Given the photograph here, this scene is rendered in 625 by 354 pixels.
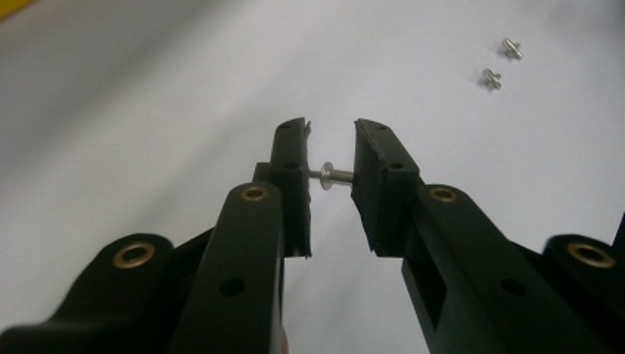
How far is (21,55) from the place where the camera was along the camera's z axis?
168mm

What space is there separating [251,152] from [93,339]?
0.435ft

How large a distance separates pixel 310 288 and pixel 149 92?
134 mm

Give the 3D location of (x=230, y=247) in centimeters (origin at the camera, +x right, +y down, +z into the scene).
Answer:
(-1.6, 1.4, 6.3)

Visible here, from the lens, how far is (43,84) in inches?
6.48

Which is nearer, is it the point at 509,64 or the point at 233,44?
the point at 233,44

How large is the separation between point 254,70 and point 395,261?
13.2cm

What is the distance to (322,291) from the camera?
0.15 m

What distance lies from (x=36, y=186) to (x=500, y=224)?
0.24 meters

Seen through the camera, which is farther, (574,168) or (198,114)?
(574,168)

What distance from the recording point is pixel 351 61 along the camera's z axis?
19.6cm

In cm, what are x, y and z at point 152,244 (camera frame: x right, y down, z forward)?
(-3.3, 1.4, 6.6)

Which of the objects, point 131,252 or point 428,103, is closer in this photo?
point 131,252

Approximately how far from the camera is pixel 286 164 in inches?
3.55

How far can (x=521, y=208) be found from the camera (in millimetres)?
183

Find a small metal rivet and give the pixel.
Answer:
(332,176)

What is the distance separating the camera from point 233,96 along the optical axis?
0.18 m

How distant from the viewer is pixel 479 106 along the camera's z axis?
19.9 centimetres
